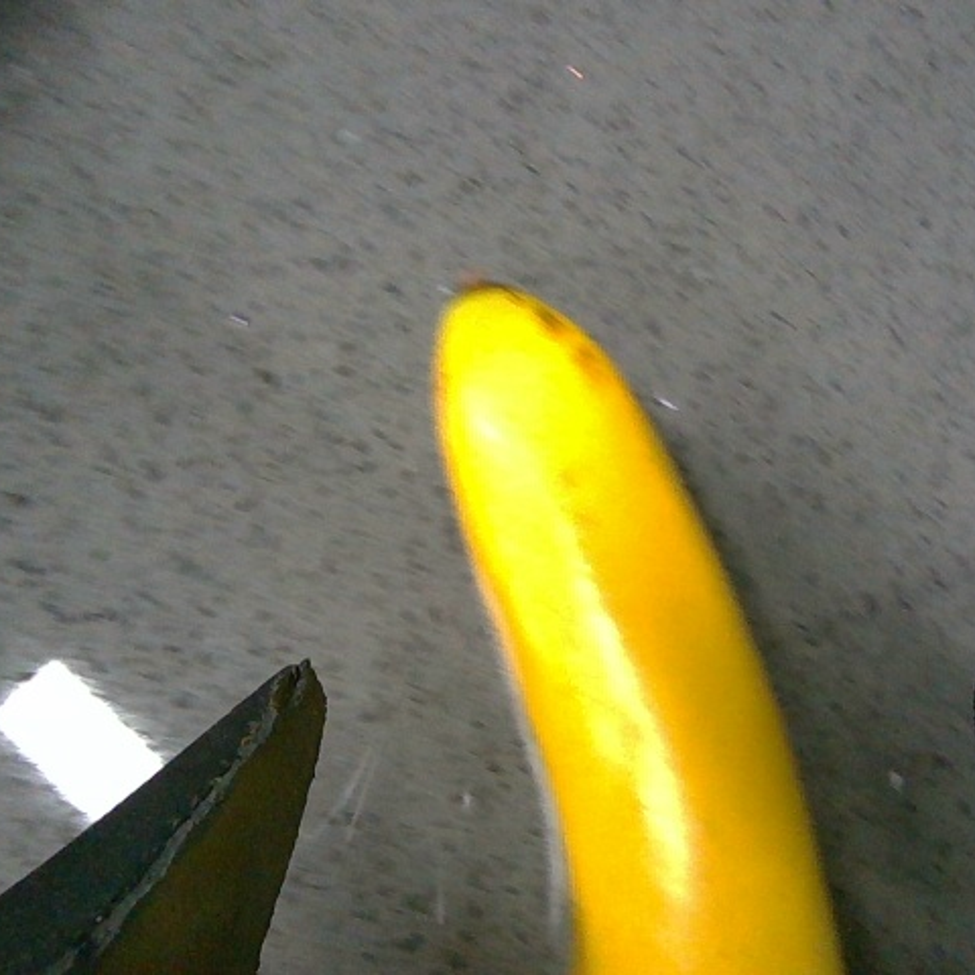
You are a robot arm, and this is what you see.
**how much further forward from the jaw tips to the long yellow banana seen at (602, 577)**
~2.0 centimetres

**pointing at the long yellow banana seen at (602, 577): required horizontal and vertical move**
0.2 centimetres to the left, 0.1 centimetres up

